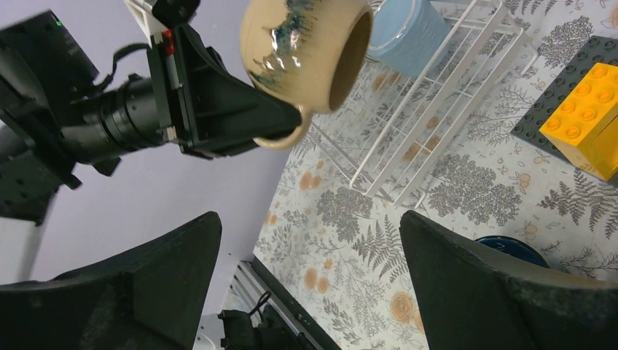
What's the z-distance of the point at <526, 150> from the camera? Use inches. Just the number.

14.5

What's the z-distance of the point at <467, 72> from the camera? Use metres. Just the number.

0.465

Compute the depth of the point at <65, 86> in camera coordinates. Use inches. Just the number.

9.4

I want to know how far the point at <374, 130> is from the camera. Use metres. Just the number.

0.592

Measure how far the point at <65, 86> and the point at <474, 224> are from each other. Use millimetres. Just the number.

440

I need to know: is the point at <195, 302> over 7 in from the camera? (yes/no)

No

